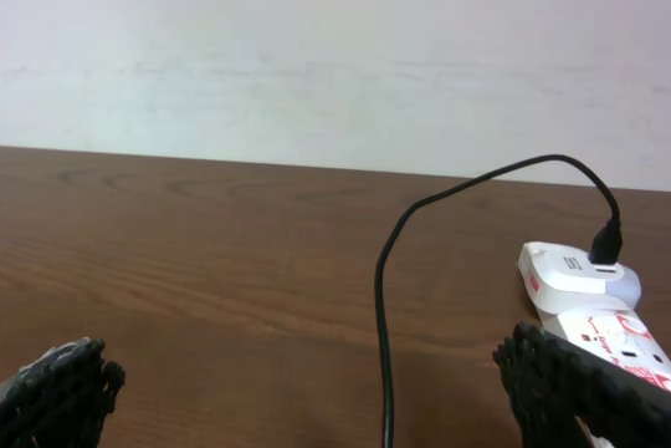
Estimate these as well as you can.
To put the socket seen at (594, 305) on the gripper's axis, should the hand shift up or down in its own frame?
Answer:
Down.
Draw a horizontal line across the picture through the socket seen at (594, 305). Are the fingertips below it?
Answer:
Yes.
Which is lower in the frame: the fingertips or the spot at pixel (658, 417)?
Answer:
The spot at pixel (658, 417).
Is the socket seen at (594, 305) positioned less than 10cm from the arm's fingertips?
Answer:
No.
